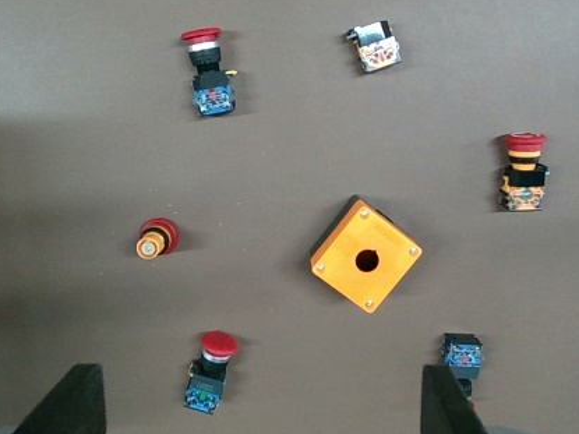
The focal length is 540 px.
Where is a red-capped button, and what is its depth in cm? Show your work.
Pixel: (218, 345)
Endpoints: (202, 344), (237, 344)
Span in the image = 237 − 202 = 35 px
Physical span ≈ 3.6 cm
Distance = focal length × physical span / span in the image = 540 × 3.6 / 35 = 55.5 cm
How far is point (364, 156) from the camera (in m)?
0.535
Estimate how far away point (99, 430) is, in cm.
15.2
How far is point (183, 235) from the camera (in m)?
0.543
